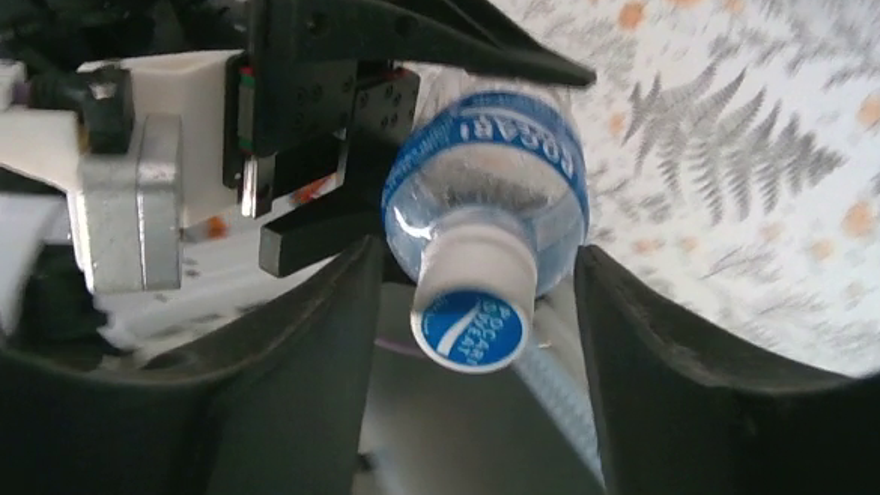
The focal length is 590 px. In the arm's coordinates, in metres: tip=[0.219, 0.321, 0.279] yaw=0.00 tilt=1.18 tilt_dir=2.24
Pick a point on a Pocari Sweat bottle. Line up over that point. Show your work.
Pocari Sweat bottle: at (486, 194)
Where the gripper would land: (477, 252)
Gap right in the picture ≈ -0.011 m
Gap up in the picture ≈ 0.013 m
Picture right, in the arm's axes = (cos(yaw), sin(yaw)) = (cos(0.00), sin(0.00)) = (1.000, 0.000)
Picture up, in the arm's axes = (-sin(yaw), cos(yaw)) = (0.000, 1.000)
Move = gap right × picture right + gap up × picture up = -0.011 × (1.000, 0.000) + 0.013 × (0.000, 1.000) = (-0.011, 0.013) m
Target = tip + move = (0.219, 0.321) + (-0.011, 0.013) = (0.208, 0.334) m
Distance to move = √((-0.011)² + 0.013²) = 0.017 m
Lined up before moving (within 0.02 m)? 0.017 < 0.02, so yes
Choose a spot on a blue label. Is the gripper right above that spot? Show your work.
Blue label: at (473, 328)
Where the gripper would land: (477, 252)
Gap right in the picture ≈ 0.008 m
Gap up in the picture ≈ -0.016 m
Picture right, in the arm's axes = (cos(yaw), sin(yaw)) = (cos(0.00), sin(0.00)) = (1.000, 0.000)
Picture up, in the arm's axes = (-sin(yaw), cos(yaw)) = (0.000, 1.000)
Move = gap right × picture right + gap up × picture up = 0.008 × (1.000, 0.000) + (-0.016) × (0.000, 1.000) = (0.008, -0.016) m
Target = tip + move = (0.219, 0.321) + (0.008, -0.016) = (0.227, 0.305) m
Distance to move = √(0.008² + (-0.016)²) = 0.018 m
Lined up (within 0.02 m)? 0.018 < 0.02, so yes
